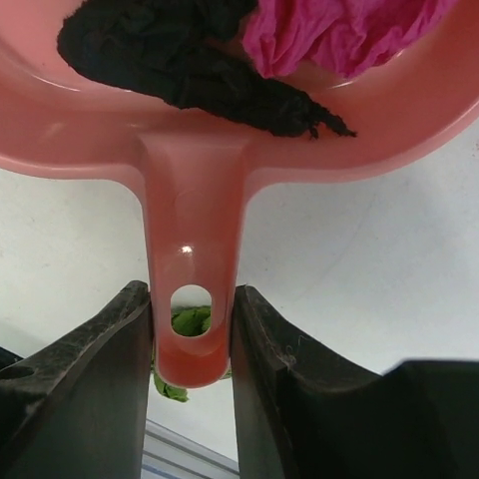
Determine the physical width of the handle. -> Roughly 0.9 inches.
